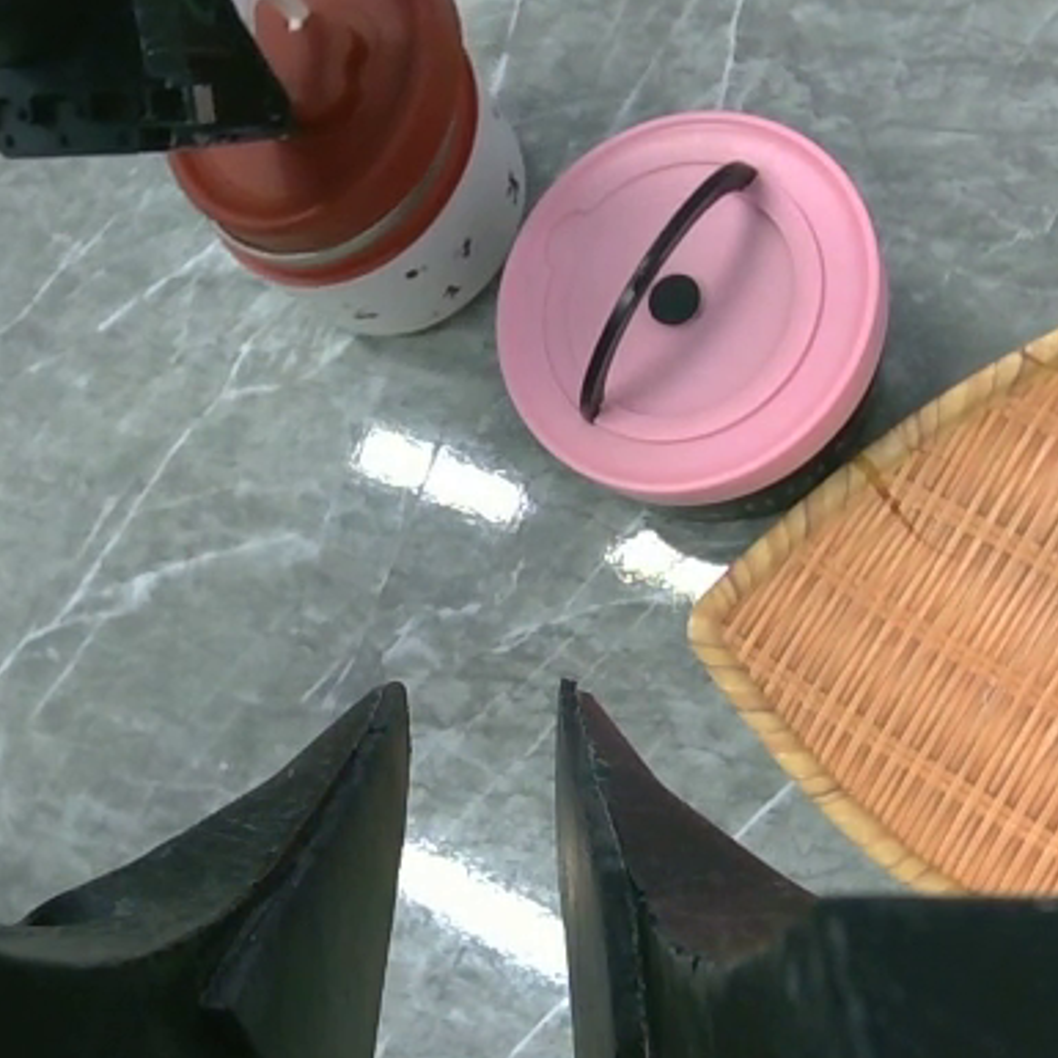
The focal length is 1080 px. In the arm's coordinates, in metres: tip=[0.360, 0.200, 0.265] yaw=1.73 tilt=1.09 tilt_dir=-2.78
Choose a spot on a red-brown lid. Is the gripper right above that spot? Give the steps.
Red-brown lid: at (369, 67)
Going straight down, the gripper lands at: (762, 750)
Error right in the image: about -0.101 m
Error up in the image: about 0.218 m
Image right, in the arm's axes = (cos(yaw), sin(yaw)) = (cos(1.73), sin(1.73)) = (-0.159, 0.987)
Image up, in the arm's axes = (-sin(yaw), cos(yaw)) = (-0.987, -0.159)
Move = error right * image right + error up * image up = -0.101 * (-0.159, 0.987) + 0.218 * (-0.987, -0.159) = (-0.199, -0.134) m
Goal = tip + move = (0.360, 0.200) + (-0.199, -0.134) = (0.161, 0.066) m
Length of the move = sqrt((-0.199)^2 + (-0.134)^2) = 0.240 m
Lined up (within 0.02 m)? 0.240 >= 0.02, so no
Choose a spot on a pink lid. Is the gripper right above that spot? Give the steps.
Pink lid: at (729, 397)
Going straight down, the gripper lands at: (762, 750)
Error right in the image: about 0.006 m (measured in the arm's xy plane; from this camera angle, the point appears left of the landing spot)
Error up in the image: about 0.103 m
Image right, in the arm's axes = (cos(yaw), sin(yaw)) = (cos(1.73), sin(1.73)) = (-0.159, 0.987)
Image up, in the arm's axes = (-sin(yaw), cos(yaw)) = (-0.987, -0.159)
Move = error right * image right + error up * image up = 0.006 * (-0.159, 0.987) + 0.103 * (-0.987, -0.159) = (-0.103, -0.010) m
Goal = tip + move = (0.360, 0.200) + (-0.103, -0.010) = (0.257, 0.190) m
Length of the move = sqrt((-0.103)^2 + (-0.010)^2) = 0.103 m
Lined up (within 0.02 m)? 0.103 >= 0.02, so no
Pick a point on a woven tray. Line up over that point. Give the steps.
Woven tray: at (1053, 644)
Going straight down, the gripper lands at: (762, 750)
Error right in the image: about 0.096 m
Error up in the image: about 0.032 m
Image right, in the arm's axes = (cos(yaw), sin(yaw)) = (cos(1.73), sin(1.73)) = (-0.159, 0.987)
Image up, in the arm's axes = (-sin(yaw), cos(yaw)) = (-0.987, -0.159)
Move = error right * image right + error up * image up = 0.096 * (-0.159, 0.987) + 0.032 * (-0.987, -0.159) = (-0.047, 0.090) m
Goal = tip + move = (0.360, 0.200) + (-0.047, 0.090) = (0.313, 0.290) m
Length of the move = sqrt((-0.047)^2 + 0.090^2) = 0.102 m
Lined up before moving (within 0.02 m)? 0.102 >= 0.02, so no
